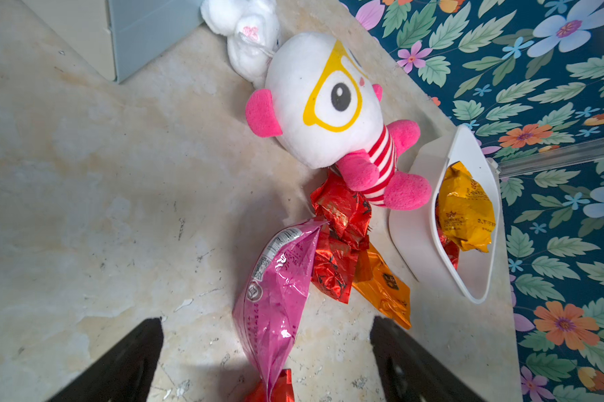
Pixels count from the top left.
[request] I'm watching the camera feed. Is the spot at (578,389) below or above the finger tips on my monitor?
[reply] below
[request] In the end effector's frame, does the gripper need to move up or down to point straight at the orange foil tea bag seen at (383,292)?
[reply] down
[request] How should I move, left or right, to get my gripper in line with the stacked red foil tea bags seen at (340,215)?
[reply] right
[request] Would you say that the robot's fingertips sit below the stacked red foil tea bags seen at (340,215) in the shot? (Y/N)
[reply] Y
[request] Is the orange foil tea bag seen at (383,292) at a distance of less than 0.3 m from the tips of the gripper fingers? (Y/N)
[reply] Y
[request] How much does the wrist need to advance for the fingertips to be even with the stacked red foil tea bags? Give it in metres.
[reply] 0.141 m
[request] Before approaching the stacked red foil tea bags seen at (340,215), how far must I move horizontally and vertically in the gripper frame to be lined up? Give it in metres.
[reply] right 0.071 m and down 0.030 m
